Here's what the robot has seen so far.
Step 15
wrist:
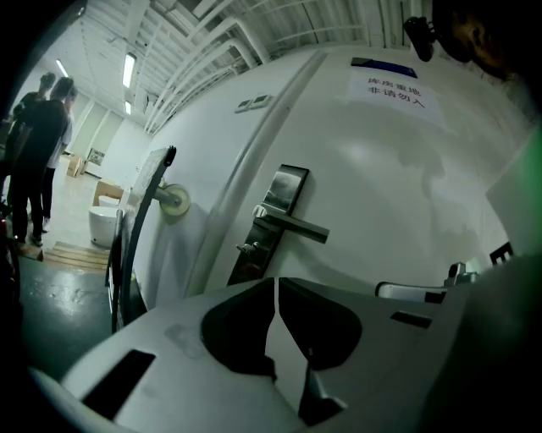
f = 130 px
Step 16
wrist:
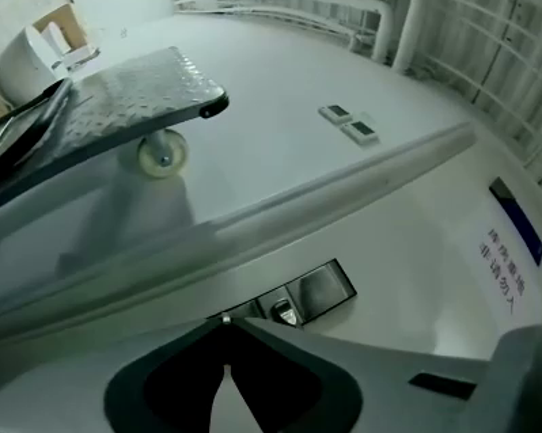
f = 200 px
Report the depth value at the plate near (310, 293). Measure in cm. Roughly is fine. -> 31 centimetres
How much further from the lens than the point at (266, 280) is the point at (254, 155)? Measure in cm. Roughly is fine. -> 19 centimetres
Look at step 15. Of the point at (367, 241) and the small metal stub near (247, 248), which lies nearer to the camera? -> the point at (367, 241)
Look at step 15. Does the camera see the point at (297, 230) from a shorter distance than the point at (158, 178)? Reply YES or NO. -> YES
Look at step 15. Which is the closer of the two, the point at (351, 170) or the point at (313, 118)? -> the point at (351, 170)
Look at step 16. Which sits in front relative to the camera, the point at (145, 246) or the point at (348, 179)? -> the point at (145, 246)
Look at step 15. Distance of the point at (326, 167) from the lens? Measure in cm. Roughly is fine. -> 25 centimetres
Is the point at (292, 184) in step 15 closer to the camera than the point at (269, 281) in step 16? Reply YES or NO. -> YES
